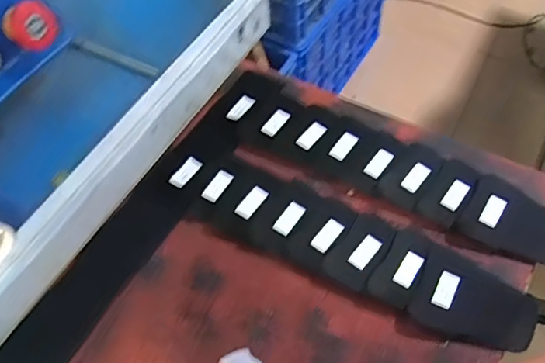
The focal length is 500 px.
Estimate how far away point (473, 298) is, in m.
0.562
